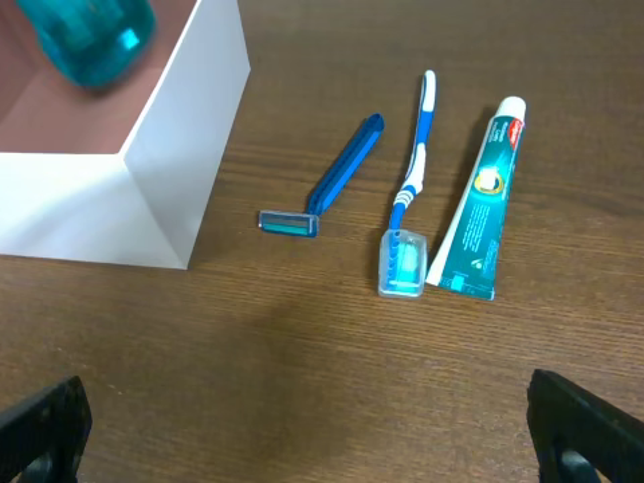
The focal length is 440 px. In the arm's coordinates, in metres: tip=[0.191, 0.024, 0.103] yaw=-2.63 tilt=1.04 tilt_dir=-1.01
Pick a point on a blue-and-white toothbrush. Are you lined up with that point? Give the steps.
Blue-and-white toothbrush: pixel (400, 260)
Going straight down, the gripper lands at: (315, 470)
Error right in the picture ≈ 0.046 m
Error up in the picture ≈ 0.098 m
Picture right, in the arm's axes = (cos(yaw), sin(yaw)) = (cos(-2.63), sin(-2.63)) = (-0.872, -0.490)
Picture up, in the arm's axes = (-sin(yaw), cos(yaw)) = (0.490, -0.872)
Move = error right · picture right + error up · picture up = 0.046 · (-0.872, -0.490) + 0.098 · (0.490, -0.872) = (0.008, -0.108) m
New position = tip + move = (0.191, 0.024) + (0.008, -0.108) = (0.199, -0.084) m
Distance to move = √(0.008² + (-0.108)²) = 0.108 m
Lined up (within 0.02 m)? 0.108 ≥ 0.02, so no
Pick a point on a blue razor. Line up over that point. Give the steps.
Blue razor: pixel (278, 222)
Going straight down, the gripper lands at: (315, 470)
Error right in the picture ≈ -0.021 m
Error up in the picture ≈ 0.132 m
Picture right, in the arm's axes = (cos(yaw), sin(yaw)) = (cos(-2.63), sin(-2.63)) = (-0.872, -0.490)
Picture up, in the arm's axes = (-sin(yaw), cos(yaw)) = (0.490, -0.872)
Move = error right · picture right + error up · picture up = -0.021 · (-0.872, -0.490) + 0.132 · (0.490, -0.872) = (0.083, -0.105) m
New position = tip + move = (0.191, 0.024) + (0.083, -0.105) = (0.274, -0.081) m
Distance to move = √(0.083² + (-0.105)²) = 0.134 m
Lined up already (within 0.02 m)? 0.134 ≥ 0.02, so no
